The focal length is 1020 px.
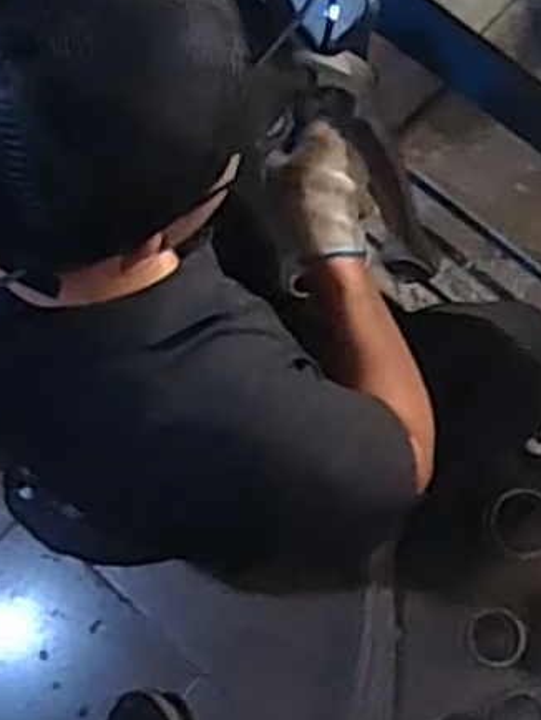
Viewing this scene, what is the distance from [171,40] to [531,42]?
15.07 inches

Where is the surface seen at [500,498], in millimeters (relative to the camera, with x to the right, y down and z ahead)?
(283, 171, 1251)

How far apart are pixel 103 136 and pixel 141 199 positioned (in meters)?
0.044

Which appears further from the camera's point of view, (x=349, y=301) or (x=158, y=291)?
(x=349, y=301)

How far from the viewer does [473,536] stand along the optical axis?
127.1 centimetres

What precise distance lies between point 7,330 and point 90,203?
0.168 metres

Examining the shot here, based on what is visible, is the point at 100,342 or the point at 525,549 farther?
the point at 525,549

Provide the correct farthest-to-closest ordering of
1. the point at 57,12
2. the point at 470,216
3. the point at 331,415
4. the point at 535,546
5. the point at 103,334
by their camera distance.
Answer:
the point at 470,216, the point at 535,546, the point at 331,415, the point at 103,334, the point at 57,12

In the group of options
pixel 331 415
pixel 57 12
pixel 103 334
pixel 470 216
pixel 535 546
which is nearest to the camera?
pixel 57 12

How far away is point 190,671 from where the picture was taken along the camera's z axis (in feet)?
4.416

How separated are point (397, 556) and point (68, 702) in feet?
1.467

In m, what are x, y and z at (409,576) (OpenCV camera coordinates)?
(0.175, 0.272, 1.291)

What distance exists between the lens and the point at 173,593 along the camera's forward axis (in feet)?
4.401

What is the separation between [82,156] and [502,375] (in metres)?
0.801

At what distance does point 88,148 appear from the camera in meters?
0.541

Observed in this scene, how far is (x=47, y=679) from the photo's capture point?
52.34 inches

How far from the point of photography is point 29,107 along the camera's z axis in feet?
1.709

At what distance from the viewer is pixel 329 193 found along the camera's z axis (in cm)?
83.6

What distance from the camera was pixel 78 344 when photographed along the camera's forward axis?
27.93 inches

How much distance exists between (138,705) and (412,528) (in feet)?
1.279

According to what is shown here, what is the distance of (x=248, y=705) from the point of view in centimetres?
133.7

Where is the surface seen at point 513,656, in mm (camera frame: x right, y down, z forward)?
(288, 350, 1211)

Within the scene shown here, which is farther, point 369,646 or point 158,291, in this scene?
point 369,646
